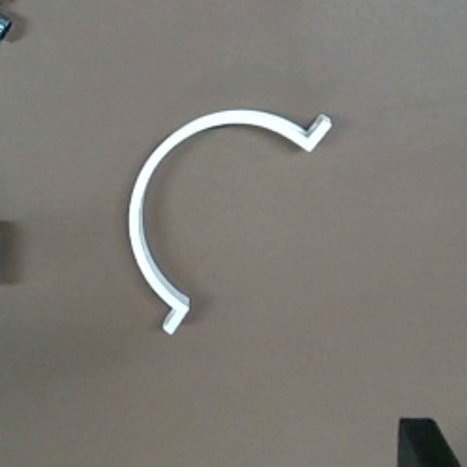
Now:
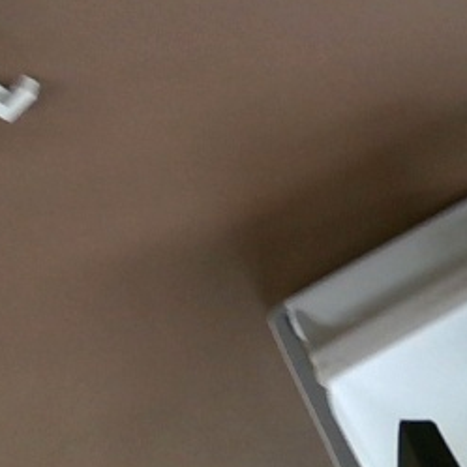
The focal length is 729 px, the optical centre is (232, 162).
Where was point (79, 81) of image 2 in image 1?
[365, 115]
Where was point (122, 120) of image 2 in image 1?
[406, 149]
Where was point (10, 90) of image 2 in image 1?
[307, 128]
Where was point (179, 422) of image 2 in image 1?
out of view
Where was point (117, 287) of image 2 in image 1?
[416, 319]
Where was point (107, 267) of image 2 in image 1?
[405, 297]
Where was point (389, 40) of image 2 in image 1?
out of view
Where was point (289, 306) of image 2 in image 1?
out of view
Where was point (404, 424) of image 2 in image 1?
on the gripper
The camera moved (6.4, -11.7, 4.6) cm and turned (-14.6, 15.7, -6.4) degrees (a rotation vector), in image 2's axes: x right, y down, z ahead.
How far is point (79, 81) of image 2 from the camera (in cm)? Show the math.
Same point in image 1: (365, 115)
Lens distortion: small
With the camera's turn undone = (365, 115) rotated by (14.6, -15.7, 6.4) degrees = (180, -73)
Parallax in y = -73 - 81 = -154 px
Pixels from centre = -73 - 162 = -235 px
Depth = (focal length * move down - pixels from centre * move ahead) / parallax = (729 * (-11.7) - (-235) * 4.6) / (-154) = (-8529.3 - (-1081)) / (-154) = -7448.3 / (-154) = 48.4 cm
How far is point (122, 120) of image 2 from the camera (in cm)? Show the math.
Same point in image 1: (406, 149)
Lens distortion: small
With the camera's turn undone = (406, 149) rotated by (14.6, -15.7, 6.4) degrees = (216, -31)
Parallax in y = -31 - 120 = -151 px
Pixels from centre = -31 - 162 = -193 px
Depth = (focal length * move down - pixels from centre * move ahead) / parallax = (729 * (-11.7) - (-193) * 4.6) / (-151) = (-8529.3 - (-887.8)) / (-151) = -7641.5 / (-151) = 50.6 cm
